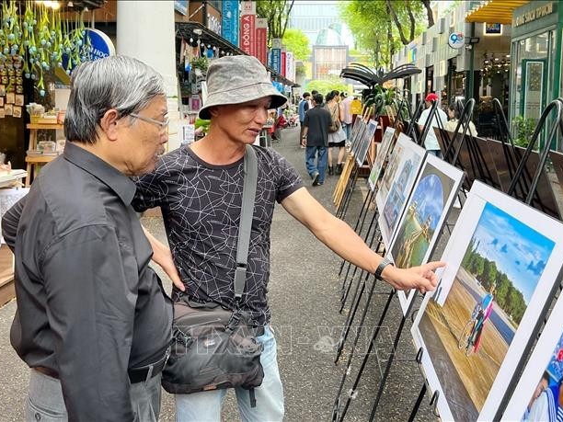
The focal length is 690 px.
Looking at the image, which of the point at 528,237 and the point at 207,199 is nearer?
the point at 528,237

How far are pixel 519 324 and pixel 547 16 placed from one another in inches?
681

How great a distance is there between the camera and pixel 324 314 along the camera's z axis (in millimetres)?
5917

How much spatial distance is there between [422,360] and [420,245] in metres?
0.62

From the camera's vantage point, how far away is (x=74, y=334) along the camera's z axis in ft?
5.57

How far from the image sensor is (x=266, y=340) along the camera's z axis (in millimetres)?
2711

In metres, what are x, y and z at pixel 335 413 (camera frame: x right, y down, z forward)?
(0.29, 1.10, 3.76)

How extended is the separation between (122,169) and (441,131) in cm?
438

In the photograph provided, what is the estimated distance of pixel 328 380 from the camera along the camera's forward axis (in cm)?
454

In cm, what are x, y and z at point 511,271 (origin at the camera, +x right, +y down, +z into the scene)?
(63, 17, 190)

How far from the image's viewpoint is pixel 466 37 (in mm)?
27070

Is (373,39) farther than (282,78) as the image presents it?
Yes

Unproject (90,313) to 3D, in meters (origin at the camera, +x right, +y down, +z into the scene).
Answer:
(-0.47, 0.25, 1.70)

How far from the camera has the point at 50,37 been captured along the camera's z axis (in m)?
7.31

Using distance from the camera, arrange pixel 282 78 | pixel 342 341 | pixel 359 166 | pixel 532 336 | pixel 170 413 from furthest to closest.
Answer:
pixel 282 78, pixel 359 166, pixel 342 341, pixel 170 413, pixel 532 336

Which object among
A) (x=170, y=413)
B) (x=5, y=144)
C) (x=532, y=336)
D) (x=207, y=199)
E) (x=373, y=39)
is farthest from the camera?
(x=373, y=39)

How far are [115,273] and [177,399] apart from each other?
953 mm

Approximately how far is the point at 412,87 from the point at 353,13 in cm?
1058

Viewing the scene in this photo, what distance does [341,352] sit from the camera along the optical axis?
5.01 meters

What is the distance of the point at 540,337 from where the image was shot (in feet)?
5.41

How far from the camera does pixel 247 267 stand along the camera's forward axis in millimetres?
2610

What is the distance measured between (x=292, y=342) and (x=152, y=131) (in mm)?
3520

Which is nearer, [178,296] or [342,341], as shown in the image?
[178,296]
